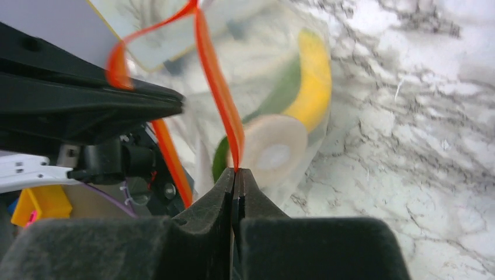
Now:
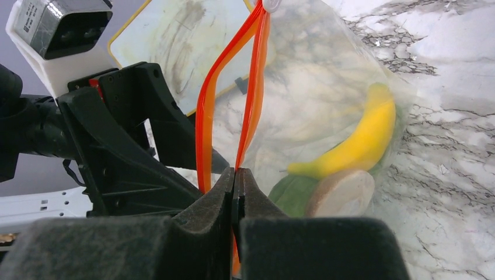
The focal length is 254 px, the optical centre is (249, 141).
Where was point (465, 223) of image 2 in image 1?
[455, 199]
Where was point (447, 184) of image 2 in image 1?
[446, 160]
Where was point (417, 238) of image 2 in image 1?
[406, 209]
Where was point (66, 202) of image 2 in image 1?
[43, 163]
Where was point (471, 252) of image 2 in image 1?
[455, 225]
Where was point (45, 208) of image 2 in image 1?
[22, 170]
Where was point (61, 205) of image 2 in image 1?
[38, 167]
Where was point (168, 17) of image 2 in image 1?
out of view
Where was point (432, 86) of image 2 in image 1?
[453, 50]
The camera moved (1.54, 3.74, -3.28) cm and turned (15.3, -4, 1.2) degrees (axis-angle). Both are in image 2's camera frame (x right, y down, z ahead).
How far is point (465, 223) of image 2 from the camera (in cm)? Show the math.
In image 1: (455, 199)
Lens distortion: small
Corrected for the turn = (455, 199) rotated by (-15.3, 4, -1.2) degrees = (513, 278)
Parallax in y = 278 − 223 = 55 px
Pixels from centre = 278 − 141 = 137 px
Depth = (focal length × move down − pixels from centre × move ahead) ÷ parallax = (254 × 3.74 − 137 × (-3.28)) ÷ 55 = (949.96 − (-449.36)) ÷ 55 = 1399.32 ÷ 55 = 25.4 cm
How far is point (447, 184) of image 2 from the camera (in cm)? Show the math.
In image 1: (446, 160)
Lens distortion: small
Corrected for the turn = (446, 160) rotated by (-15.3, 4, -1.2) degrees = (490, 230)
Parallax in y = 230 − 184 = 46 px
Pixels from centre = 230 − 141 = 89 px
Depth = (focal length × move down − pixels from centre × move ahead) ÷ parallax = (254 × 3.74 − 89 × (-3.28)) ÷ 46 = (949.96 − (-291.92)) ÷ 46 = 1241.88 ÷ 46 = 27.0 cm
